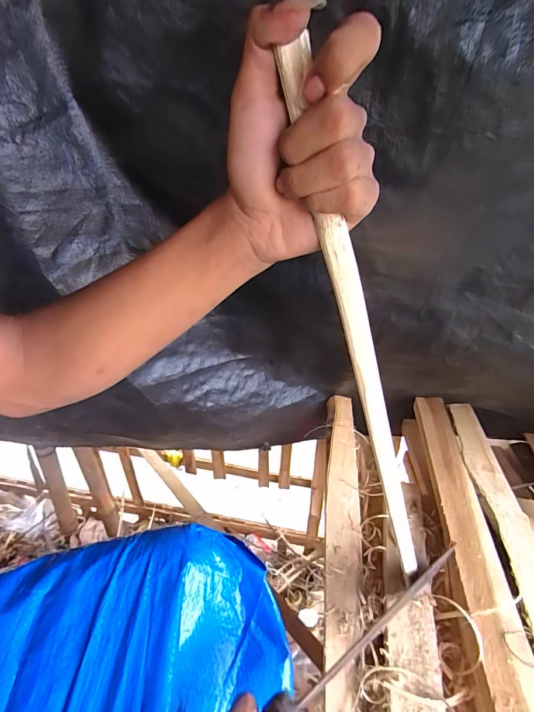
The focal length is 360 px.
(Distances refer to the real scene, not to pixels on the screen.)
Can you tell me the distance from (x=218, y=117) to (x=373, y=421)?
30.6cm

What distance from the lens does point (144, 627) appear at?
322 millimetres

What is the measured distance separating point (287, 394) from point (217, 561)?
1.142ft

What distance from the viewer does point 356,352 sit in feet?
0.86

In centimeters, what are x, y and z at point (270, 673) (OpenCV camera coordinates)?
(0.3, 30.9, 35.5)

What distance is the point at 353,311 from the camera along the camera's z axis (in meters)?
0.25

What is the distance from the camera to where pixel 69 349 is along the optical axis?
27.1 cm

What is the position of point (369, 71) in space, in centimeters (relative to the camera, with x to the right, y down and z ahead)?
(8.0, -22.4, 28.6)

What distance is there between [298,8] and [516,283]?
12.61 inches

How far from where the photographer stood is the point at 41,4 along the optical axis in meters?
0.34

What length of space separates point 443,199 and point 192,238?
0.24 metres

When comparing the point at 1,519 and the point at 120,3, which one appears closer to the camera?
the point at 120,3

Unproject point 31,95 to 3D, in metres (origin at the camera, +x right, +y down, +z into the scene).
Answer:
(-0.230, -0.255, 0.356)

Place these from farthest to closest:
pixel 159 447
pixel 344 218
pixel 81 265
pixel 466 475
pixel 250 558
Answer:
pixel 159 447, pixel 466 475, pixel 81 265, pixel 250 558, pixel 344 218

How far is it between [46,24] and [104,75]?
0.06 meters

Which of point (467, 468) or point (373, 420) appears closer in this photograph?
point (373, 420)

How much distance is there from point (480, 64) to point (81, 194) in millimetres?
400

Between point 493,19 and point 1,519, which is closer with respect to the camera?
point 493,19

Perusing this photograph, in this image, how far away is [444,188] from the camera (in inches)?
12.91

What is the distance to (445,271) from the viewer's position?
1.231ft

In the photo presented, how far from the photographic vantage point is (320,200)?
197 millimetres

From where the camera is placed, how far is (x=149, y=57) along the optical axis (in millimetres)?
335

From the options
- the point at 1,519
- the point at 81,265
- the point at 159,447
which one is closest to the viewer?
the point at 81,265
